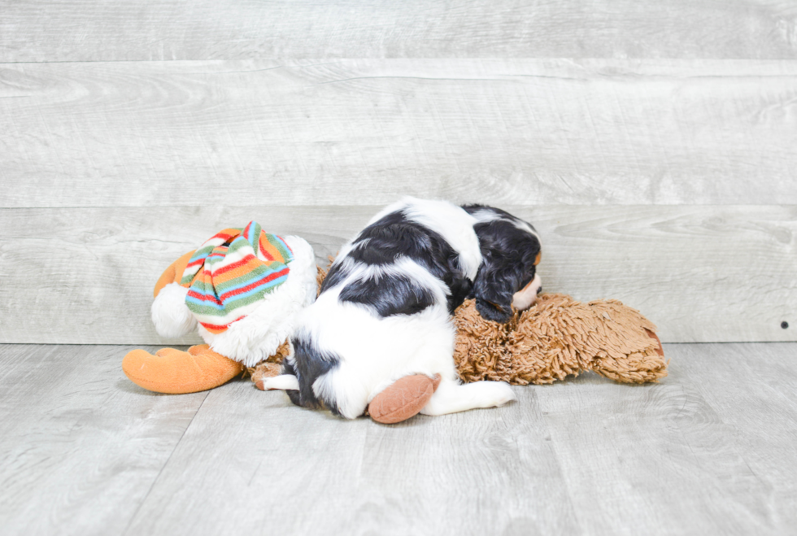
* **width across the striped knit hat near (233, 275):** 9.5 centimetres
* **the brown shaggy plush toy near (558, 343) range from camera:** 71.5 centimetres
